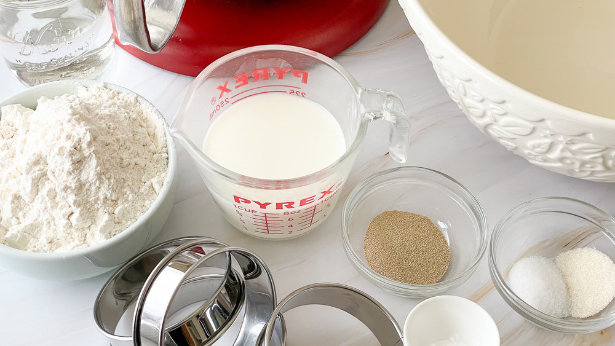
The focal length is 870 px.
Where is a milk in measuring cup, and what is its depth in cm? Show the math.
Location: (276, 158)
Edge pixels: (270, 93), (282, 238)
Span in pixels = √((282 - 270)² + (238 - 93)²) = 145 px
Actual span ≈ 7.9 cm
Distance = focal length × actual span / span in pixels = 870 × 7.9 / 145 = 47.4 cm
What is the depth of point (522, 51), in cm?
52.5
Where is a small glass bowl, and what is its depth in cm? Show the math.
Location: (425, 203)
Edge pixels: (344, 203), (486, 241)
Span in pixels = √((486 - 344)² + (241 - 203)²) = 147 px
Actual span ≈ 8.3 cm
Distance = focal length × actual span / span in pixels = 870 × 8.3 / 147 = 49.1 cm
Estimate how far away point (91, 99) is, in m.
0.472
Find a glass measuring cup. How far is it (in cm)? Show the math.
Location: (298, 82)
Edge pixels: (193, 157), (401, 104)
Span in pixels = √((401 - 193)² + (157 - 104)²) = 215 px
Actual span ≈ 11.5 cm
Distance = focal length × actual span / span in pixels = 870 × 11.5 / 215 = 46.5 cm
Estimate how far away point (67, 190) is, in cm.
43.4
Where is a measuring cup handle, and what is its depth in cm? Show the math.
Location: (390, 115)
Edge pixels: (372, 89), (407, 157)
Span in pixels = √((407 - 372)² + (157 - 89)²) = 76 px
Actual span ≈ 4.0 cm
Distance = focal length × actual span / span in pixels = 870 × 4.0 / 76 = 45.8 cm
